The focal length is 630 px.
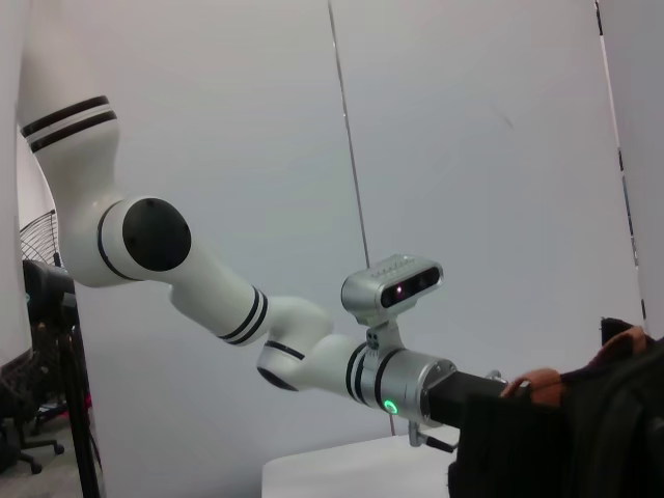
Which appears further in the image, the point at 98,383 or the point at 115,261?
the point at 98,383

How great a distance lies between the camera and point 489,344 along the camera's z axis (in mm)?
874

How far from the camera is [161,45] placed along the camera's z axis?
80.6 cm

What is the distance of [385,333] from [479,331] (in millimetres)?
362

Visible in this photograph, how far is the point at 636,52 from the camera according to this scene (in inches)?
32.04

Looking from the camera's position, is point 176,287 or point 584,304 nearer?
point 176,287

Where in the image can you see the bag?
(561, 435)

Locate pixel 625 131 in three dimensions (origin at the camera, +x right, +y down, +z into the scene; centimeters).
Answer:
(39.2, -16.3, 86.8)

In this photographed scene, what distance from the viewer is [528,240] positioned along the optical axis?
874 millimetres

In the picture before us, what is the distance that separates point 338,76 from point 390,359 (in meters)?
0.438

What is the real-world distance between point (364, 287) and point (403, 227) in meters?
0.330

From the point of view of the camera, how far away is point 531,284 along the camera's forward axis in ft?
2.877

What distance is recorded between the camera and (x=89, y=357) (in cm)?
81.8

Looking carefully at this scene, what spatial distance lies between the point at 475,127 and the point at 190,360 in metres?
0.494

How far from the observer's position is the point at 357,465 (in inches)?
31.30

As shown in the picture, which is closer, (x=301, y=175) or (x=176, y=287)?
(x=176, y=287)

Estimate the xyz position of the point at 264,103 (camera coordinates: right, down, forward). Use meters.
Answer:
(-0.097, -0.193, 0.822)

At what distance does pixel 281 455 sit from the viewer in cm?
85.1
